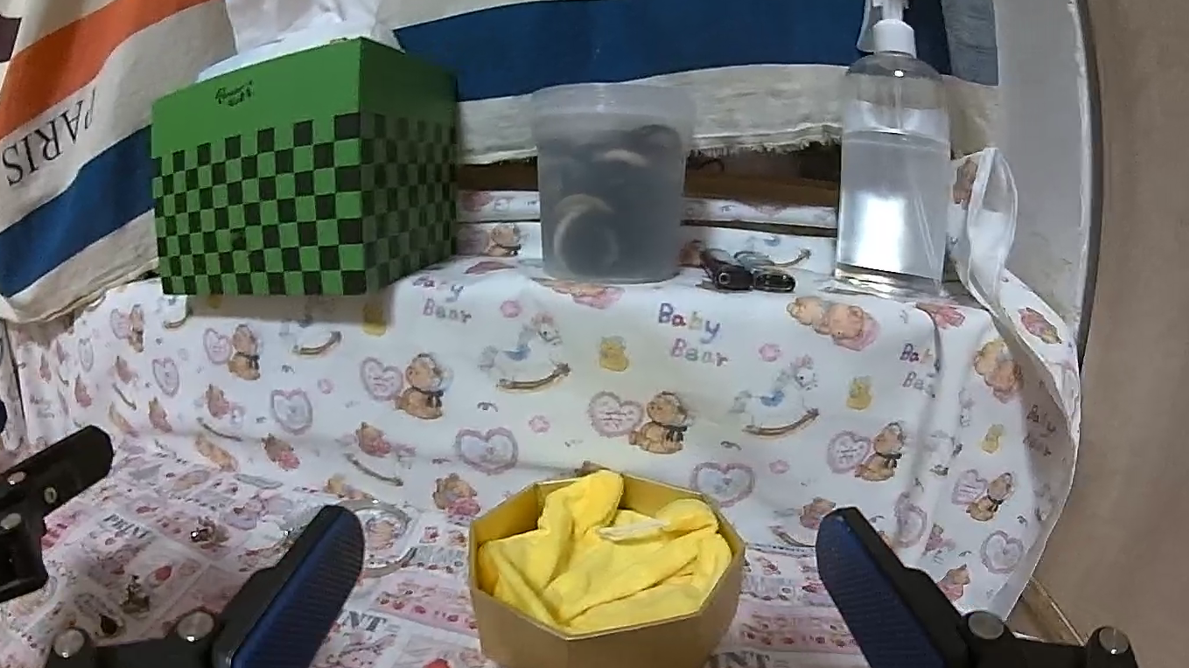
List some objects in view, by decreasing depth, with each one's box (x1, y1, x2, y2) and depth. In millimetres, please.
1. black key fob: [752, 269, 796, 293], 267 mm
2. translucent plastic container: [532, 84, 695, 283], 257 mm
3. yellow cloth: [478, 470, 731, 633], 248 mm
4. green checkered tissue box: [151, 40, 457, 296], 230 mm

